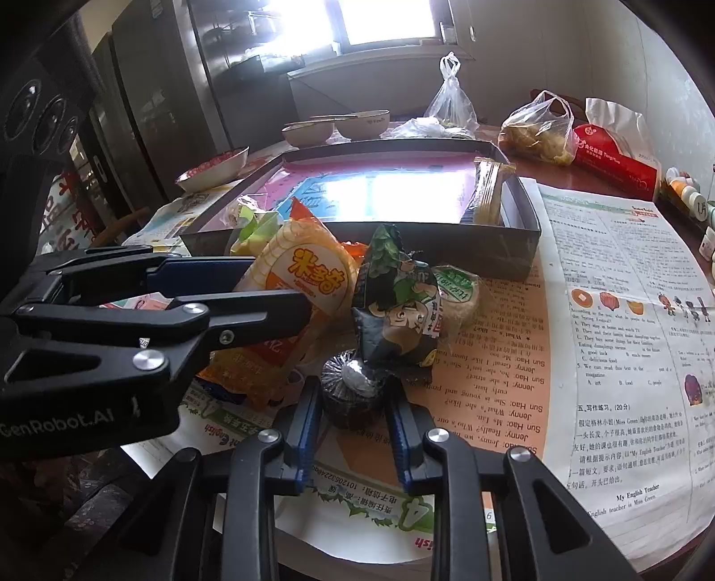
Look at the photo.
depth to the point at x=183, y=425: 12.8 centimeters
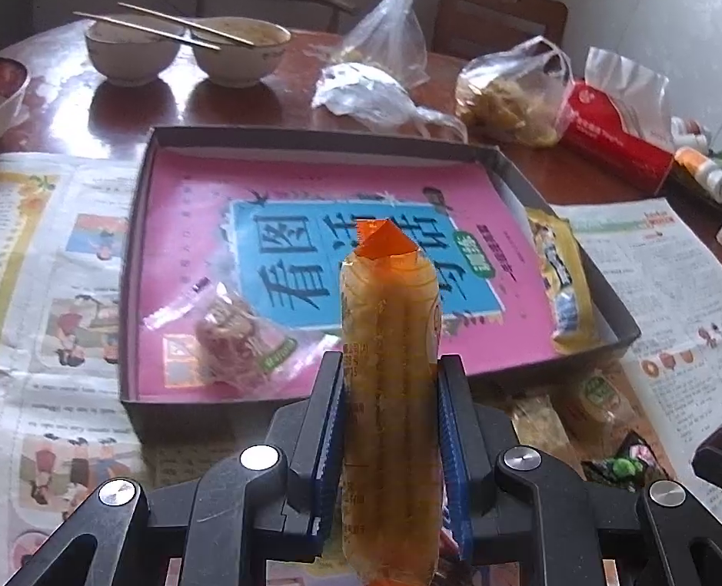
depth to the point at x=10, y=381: 19.4 centimeters
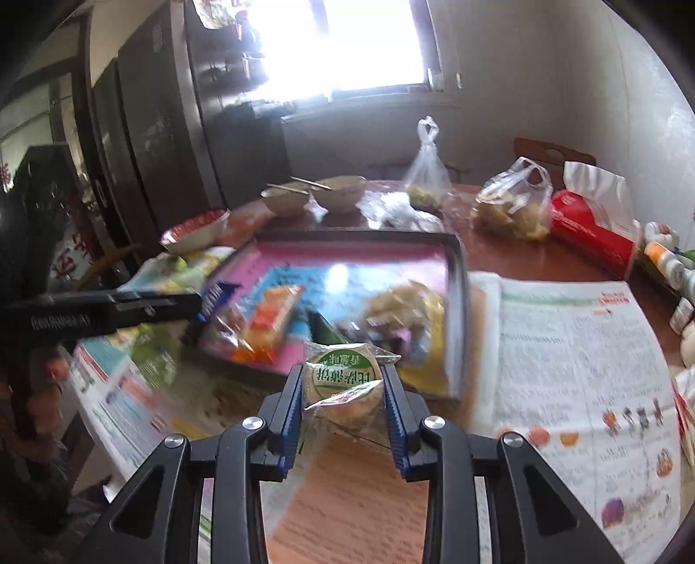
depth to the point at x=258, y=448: 7.0 centimeters
